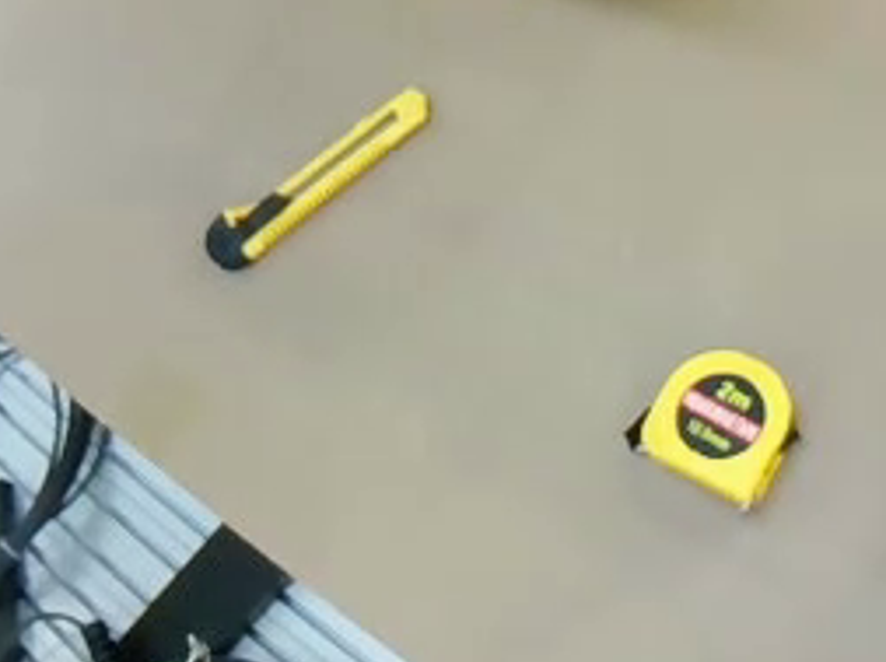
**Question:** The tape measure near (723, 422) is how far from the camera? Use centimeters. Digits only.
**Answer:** 53.4

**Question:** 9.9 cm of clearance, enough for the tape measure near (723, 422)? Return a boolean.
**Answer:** True

